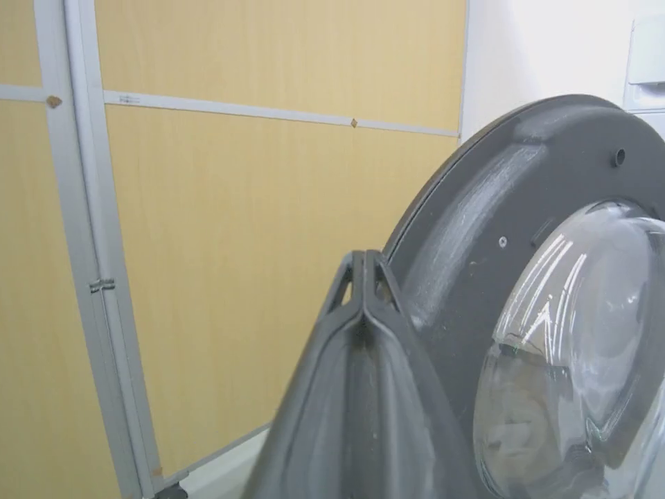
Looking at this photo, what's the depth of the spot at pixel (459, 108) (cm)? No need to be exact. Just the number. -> 104
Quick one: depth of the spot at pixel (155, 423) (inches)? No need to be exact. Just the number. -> 26
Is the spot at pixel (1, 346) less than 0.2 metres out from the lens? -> nope
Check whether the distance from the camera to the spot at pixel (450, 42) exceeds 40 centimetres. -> yep
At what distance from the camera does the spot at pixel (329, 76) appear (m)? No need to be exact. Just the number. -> 0.73
